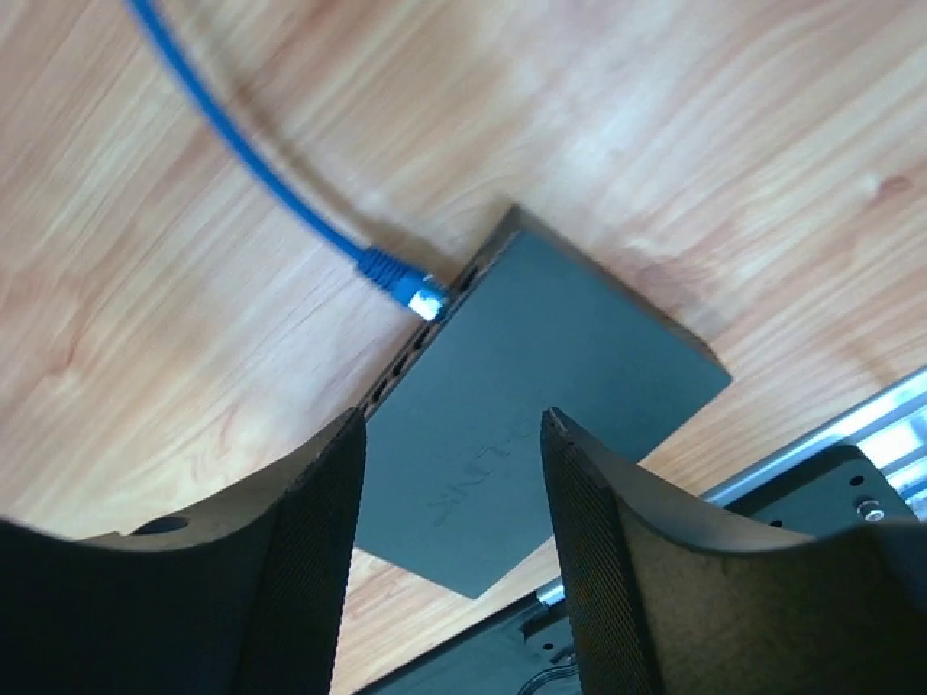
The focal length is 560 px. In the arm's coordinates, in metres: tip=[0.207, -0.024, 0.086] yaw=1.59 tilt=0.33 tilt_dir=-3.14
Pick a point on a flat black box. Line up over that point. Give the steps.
Flat black box: at (551, 391)
Spot straight below the gripper: (453, 330)
Offset right in the picture ~ 0.036 m
Offset up in the picture ~ -0.026 m
Picture right, in the arm's axes = (cos(yaw), sin(yaw)) = (cos(1.59), sin(1.59)) = (-0.019, 1.000)
Picture up, in the arm's axes = (-sin(yaw), cos(yaw)) = (-1.000, -0.019)
Move = offset right * picture right + offset up * picture up = 0.036 * (-0.019, 1.000) + (-0.026) * (-1.000, -0.019) = (0.025, 0.036) m
Target = tip + move = (0.207, -0.024) + (0.025, 0.036) = (0.232, 0.012) m
Distance to move = sqrt(0.025**2 + 0.036**2) = 0.044 m
Lined up before the move (within 0.02 m)? 0.044 >= 0.02, so no
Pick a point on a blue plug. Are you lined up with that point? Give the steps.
Blue plug: at (394, 275)
Spot straight below the gripper: (453, 330)
Offset right in the picture ~ -0.020 m
Offset up in the picture ~ 0.016 m
Picture right, in the arm's axes = (cos(yaw), sin(yaw)) = (cos(1.59), sin(1.59)) = (-0.019, 1.000)
Picture up, in the arm's axes = (-sin(yaw), cos(yaw)) = (-1.000, -0.019)
Move = offset right * picture right + offset up * picture up = -0.020 * (-0.019, 1.000) + 0.016 * (-1.000, -0.019) = (-0.016, -0.020) m
Target = tip + move = (0.207, -0.024) + (-0.016, -0.020) = (0.191, -0.044) m
Distance to move = sqrt((-0.016)**2 + (-0.020)**2) = 0.026 m
Lined up (within 0.02 m)? 0.026 >= 0.02, so no
